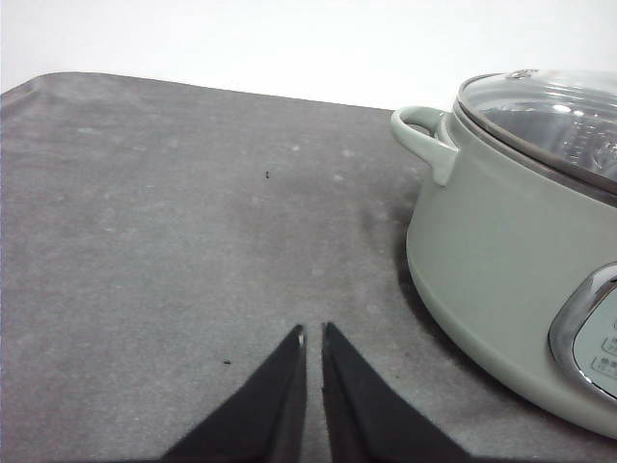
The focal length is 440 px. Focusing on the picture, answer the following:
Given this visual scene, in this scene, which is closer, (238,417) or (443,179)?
(238,417)

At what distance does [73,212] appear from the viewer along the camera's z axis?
36.3 cm

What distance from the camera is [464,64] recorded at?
70.9 cm

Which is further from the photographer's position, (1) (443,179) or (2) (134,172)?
(2) (134,172)

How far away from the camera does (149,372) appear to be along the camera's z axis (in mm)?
245

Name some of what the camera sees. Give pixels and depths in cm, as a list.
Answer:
- steamer [511, 261]: 22.0 cm

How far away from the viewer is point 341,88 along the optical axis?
28.37 inches

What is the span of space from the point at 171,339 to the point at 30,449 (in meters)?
0.086

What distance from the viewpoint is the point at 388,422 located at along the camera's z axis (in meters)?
0.080

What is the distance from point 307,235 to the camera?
38.2cm

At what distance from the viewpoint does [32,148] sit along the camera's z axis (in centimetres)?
44.9

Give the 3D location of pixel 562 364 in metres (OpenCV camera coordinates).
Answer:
(0.115, 0.063, 0.209)

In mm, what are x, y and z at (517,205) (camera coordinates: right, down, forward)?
(95, -12, 213)

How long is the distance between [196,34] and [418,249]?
542 mm

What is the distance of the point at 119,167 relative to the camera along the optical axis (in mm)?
439

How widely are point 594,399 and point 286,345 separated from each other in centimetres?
17.8

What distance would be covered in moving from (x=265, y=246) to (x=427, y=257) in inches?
5.48

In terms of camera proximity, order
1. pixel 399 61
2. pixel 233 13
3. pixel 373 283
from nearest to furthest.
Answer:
pixel 373 283 → pixel 233 13 → pixel 399 61
